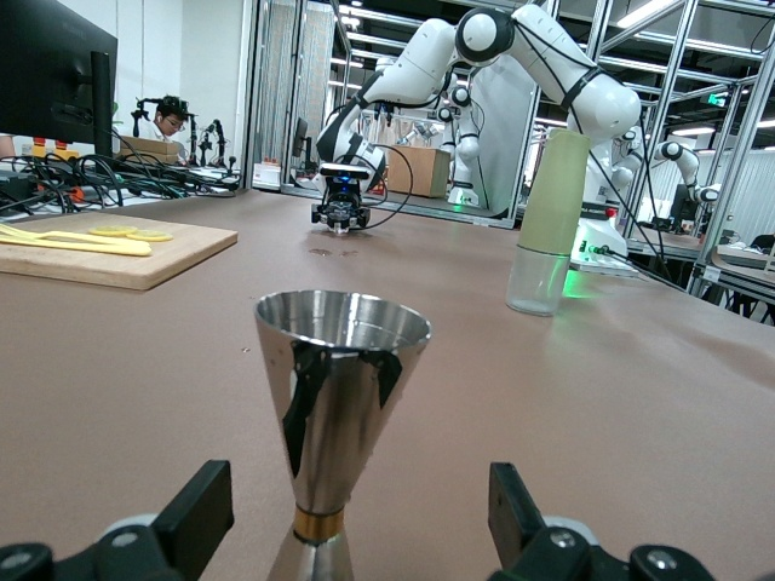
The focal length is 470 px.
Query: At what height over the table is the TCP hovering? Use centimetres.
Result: 5.2
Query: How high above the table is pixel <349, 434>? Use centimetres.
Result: 8.8
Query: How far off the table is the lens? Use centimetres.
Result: 15.5
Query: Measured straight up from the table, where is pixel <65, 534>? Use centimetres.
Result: 0.0
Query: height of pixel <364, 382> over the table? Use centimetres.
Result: 10.5
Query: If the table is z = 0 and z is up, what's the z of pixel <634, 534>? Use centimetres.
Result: 0.0
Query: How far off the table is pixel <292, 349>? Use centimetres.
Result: 11.2
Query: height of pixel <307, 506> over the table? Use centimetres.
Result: 5.7
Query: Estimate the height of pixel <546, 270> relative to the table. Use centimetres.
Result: 6.0
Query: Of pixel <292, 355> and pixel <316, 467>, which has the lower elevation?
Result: pixel <316, 467>
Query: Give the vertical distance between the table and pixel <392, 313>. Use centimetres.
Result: 11.3
